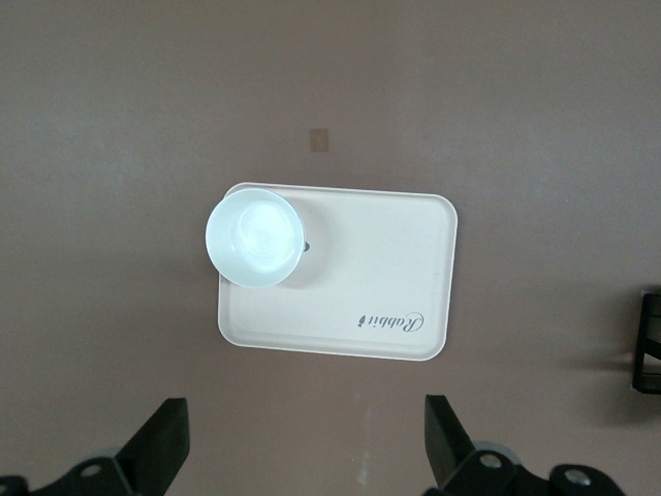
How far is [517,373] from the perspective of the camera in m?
0.534

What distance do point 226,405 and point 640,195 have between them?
613 mm

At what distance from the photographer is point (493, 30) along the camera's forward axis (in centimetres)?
49.1

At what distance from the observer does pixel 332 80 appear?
50.7 cm

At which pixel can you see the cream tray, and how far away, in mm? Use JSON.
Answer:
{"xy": [392, 258], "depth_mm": 525}

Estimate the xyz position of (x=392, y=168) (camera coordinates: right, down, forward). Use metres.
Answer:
(0.076, -0.107, 0.515)

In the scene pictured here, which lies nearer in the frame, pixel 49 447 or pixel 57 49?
pixel 57 49

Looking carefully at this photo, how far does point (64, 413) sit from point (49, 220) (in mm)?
278

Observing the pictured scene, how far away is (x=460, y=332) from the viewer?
20.95 inches

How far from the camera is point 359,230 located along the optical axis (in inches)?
20.63

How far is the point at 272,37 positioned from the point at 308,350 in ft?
1.347

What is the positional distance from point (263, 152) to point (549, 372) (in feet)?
1.571

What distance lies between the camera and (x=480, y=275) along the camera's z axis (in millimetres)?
524

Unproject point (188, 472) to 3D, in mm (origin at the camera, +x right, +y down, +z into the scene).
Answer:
(-209, 317, 572)

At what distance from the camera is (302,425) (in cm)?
55.6

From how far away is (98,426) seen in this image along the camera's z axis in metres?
0.572

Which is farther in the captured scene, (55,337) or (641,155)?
(55,337)
